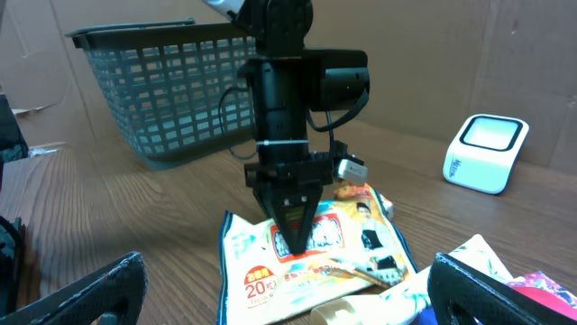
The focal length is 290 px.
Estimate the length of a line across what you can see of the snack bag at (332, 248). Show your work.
Physical size: about 20.5 cm
Endpoints: (221, 273), (400, 234)
Size in the image = sqrt((400 - 221)^2 + (273 - 234)^2) = 183 px
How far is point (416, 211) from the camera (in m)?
0.42
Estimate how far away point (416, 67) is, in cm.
64.9
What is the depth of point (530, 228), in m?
0.37
